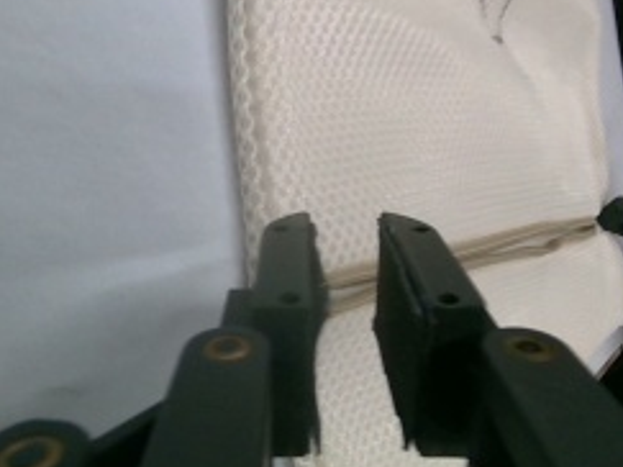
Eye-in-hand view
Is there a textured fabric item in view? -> Yes, a textured fabric item is in view.
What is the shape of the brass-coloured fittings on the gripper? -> The brass-coloured fittings are round.
Along the viewing direction, how far away is point (508,432)? I need it in centimeters. Number only. -> 6
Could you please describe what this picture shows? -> The picture shows a dark two-fingered gripper positioned over a cream-coloured, mesh-textured fabric item with a beige strip across it, lying on a pale surface.
Let me know whether the point seen at (490,247) is farther from the camera than 20 cm. (Y/N) -> Y
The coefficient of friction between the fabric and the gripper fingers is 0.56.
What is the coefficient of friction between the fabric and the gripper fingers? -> It is 0.56.
